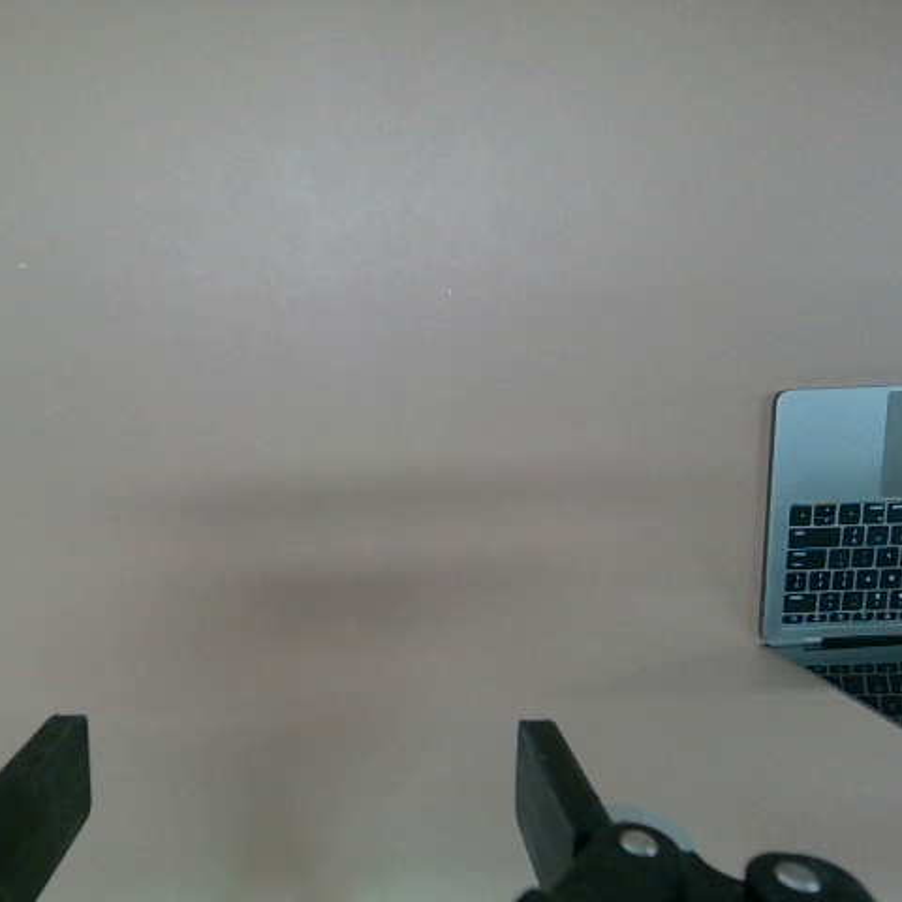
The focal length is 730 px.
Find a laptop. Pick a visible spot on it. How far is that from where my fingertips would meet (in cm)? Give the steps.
Where the fingertips would meet: pixel (305, 734), depth ≈ 16.4 cm
Laptop: pixel (854, 609), depth ≈ 58.7 cm
Forward = object depth - fingertip depth = 58.7 - 16.4 = 42.3 cm
Right of the fingertips ≈ 41.9 cm
Down from the fingertips ≈ 6.0 cm
Straight-line distance = sqrt(forward^2 + right^2 + down^2) = sqrt(42.3^2 + 41.9^2 + 6.0^2) = 59.8 cm
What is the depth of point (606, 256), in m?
0.545
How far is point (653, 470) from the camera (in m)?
0.575
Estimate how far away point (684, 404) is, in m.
0.565
